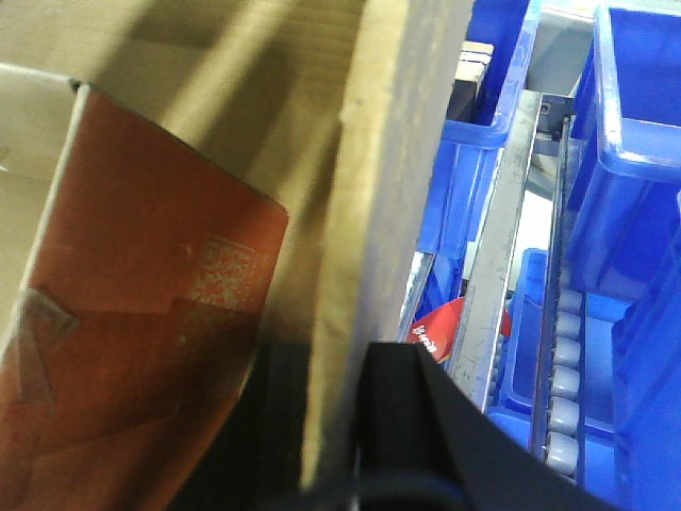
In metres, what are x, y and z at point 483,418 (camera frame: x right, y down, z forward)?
(0.022, 0.028, 0.082)

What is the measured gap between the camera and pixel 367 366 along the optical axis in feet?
0.324

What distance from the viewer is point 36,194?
263mm

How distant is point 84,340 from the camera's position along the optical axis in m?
0.126

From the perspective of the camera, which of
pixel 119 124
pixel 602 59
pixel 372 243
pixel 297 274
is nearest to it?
pixel 372 243

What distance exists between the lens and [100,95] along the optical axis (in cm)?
11.8

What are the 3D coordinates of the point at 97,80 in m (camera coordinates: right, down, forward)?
(-0.138, -0.090, 0.301)

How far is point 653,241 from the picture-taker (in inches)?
19.38

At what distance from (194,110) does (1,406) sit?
0.212 metres

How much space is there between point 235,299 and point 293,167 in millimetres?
89

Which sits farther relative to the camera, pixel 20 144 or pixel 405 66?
pixel 20 144

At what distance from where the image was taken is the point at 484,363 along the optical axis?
48.3 centimetres

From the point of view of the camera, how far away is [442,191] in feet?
1.763

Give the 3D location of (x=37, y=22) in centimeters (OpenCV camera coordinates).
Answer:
(-18.3, -13.0, 31.9)

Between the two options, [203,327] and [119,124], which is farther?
[203,327]

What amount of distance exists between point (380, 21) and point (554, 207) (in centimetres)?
59.1

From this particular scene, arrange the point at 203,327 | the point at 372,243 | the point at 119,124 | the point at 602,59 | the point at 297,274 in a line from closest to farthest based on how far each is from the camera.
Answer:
the point at 372,243
the point at 119,124
the point at 203,327
the point at 297,274
the point at 602,59

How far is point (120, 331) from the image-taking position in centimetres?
13.9

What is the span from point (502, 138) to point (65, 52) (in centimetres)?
35.2

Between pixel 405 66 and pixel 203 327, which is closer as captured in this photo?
pixel 405 66

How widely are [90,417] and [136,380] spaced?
0.017 m

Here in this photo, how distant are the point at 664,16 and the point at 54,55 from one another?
776 millimetres

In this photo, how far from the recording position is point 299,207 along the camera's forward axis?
261 millimetres
